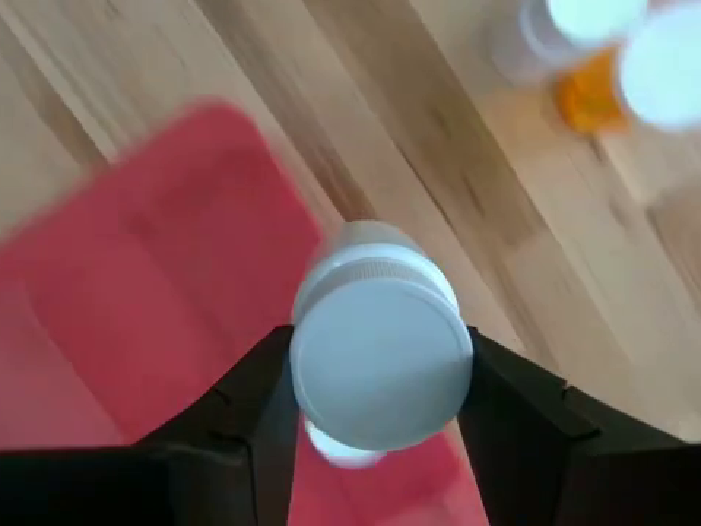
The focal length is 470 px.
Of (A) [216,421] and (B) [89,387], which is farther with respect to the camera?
(B) [89,387]

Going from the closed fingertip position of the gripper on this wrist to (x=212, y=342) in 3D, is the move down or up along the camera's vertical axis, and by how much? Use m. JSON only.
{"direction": "down", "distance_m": 0.027}

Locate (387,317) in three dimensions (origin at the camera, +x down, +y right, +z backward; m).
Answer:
(0.010, 0.007, -0.088)

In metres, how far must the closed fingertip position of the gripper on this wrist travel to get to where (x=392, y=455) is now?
0.192

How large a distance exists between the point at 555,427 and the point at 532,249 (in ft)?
0.683

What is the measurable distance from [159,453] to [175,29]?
256 mm

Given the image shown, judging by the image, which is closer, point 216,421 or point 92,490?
point 92,490

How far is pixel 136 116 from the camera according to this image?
0.813 ft

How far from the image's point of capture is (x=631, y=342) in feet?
0.864

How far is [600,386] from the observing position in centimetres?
26.8

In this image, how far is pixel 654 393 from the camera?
0.880 ft

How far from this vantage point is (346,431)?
0.299 feet

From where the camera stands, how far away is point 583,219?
25.3cm

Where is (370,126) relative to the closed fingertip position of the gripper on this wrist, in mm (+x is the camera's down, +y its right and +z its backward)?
(-90, 3, -137)

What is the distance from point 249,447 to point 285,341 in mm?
36

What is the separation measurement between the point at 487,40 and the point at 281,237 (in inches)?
5.75

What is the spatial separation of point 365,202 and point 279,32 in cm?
9.7

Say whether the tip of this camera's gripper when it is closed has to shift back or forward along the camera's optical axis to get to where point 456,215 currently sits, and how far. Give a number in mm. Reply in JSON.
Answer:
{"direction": "forward", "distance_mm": 144}

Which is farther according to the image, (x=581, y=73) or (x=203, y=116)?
(x=203, y=116)

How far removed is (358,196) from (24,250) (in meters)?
0.192

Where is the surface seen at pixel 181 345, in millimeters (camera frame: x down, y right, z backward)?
(47, -97, -268)

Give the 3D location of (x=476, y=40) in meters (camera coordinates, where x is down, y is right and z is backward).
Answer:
(-0.112, 0.063, -0.239)

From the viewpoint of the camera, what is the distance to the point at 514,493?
0.074 m

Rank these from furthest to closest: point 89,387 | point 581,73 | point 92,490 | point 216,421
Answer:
point 89,387 → point 581,73 → point 216,421 → point 92,490

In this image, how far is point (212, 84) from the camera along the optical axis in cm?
24.5

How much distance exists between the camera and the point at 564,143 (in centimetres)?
24.6

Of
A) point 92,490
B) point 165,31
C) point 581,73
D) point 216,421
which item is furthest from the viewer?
point 165,31
